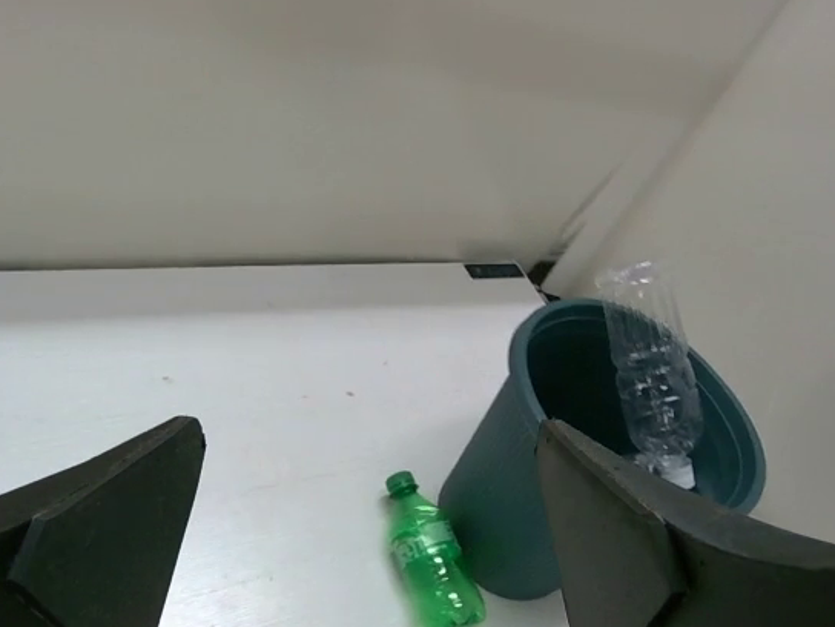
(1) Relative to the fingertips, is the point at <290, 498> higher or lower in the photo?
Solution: lower
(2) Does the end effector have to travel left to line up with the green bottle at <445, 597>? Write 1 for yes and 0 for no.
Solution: 0
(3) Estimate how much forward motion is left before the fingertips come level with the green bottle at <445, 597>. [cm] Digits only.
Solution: 9.8
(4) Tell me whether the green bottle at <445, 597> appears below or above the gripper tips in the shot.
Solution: below
